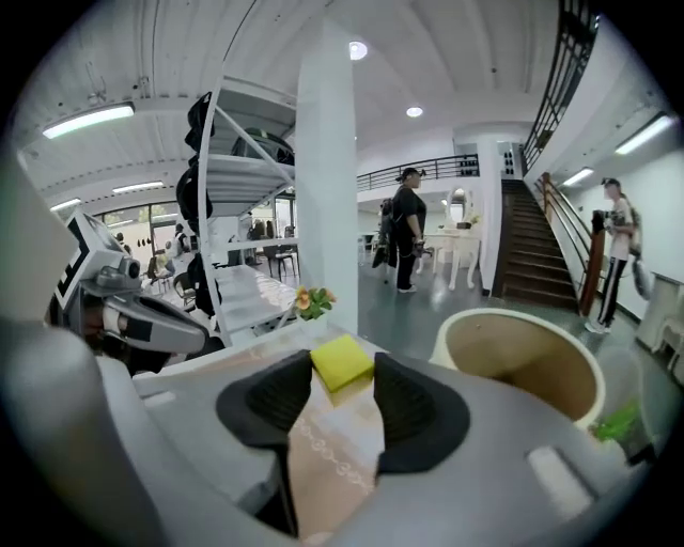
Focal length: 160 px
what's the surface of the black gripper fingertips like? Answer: They have fine ridges on them.
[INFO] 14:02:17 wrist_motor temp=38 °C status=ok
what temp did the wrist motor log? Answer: The wrist motor logged 38 °C.
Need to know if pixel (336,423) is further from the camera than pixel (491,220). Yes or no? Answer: No.
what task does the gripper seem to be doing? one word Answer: Grasping
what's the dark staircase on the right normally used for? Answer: Walking between floors
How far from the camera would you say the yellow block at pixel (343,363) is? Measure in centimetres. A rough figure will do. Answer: 9
